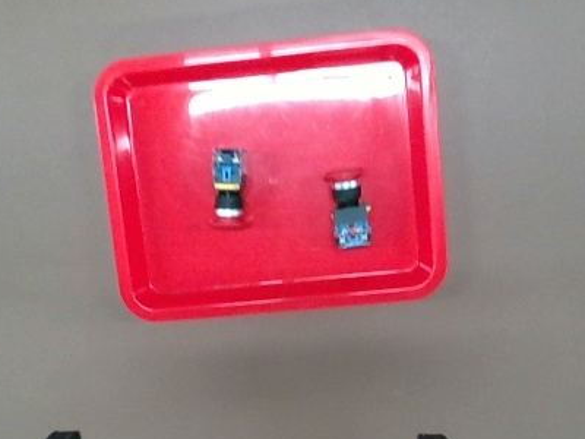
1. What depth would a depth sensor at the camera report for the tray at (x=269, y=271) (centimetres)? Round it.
60 cm
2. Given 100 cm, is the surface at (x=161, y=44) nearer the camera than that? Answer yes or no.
Yes
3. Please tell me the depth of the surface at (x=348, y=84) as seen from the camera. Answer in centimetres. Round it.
57 cm
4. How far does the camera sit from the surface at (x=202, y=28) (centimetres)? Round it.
57 cm
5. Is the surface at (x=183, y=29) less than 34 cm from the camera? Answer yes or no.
No
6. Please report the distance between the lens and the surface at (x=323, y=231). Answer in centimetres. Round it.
59 cm
